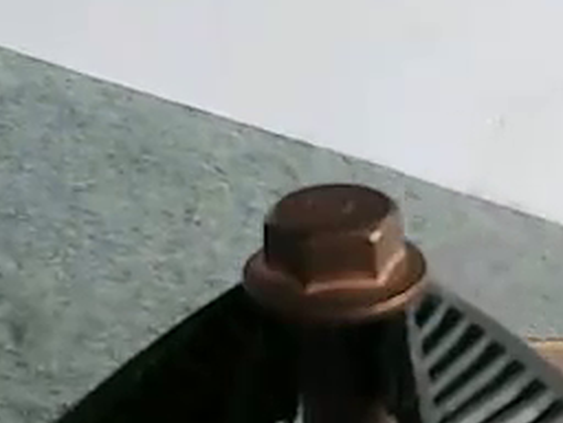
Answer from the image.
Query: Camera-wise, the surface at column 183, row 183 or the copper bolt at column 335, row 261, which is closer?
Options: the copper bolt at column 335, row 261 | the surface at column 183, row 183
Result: the copper bolt at column 335, row 261
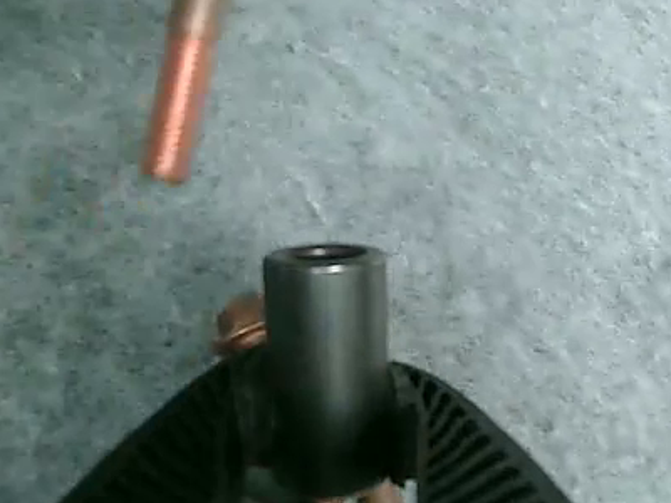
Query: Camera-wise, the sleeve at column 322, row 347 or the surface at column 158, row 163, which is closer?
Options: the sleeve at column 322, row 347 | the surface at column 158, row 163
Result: the sleeve at column 322, row 347
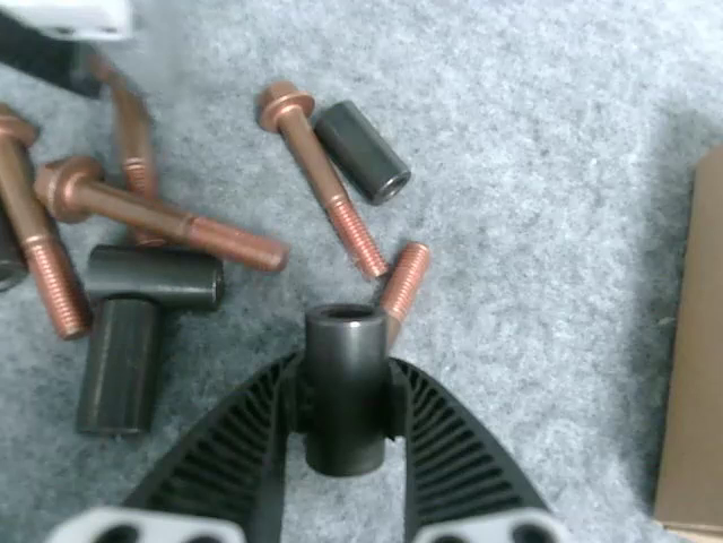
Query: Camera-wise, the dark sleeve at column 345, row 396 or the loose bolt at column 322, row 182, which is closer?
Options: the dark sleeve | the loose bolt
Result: the dark sleeve
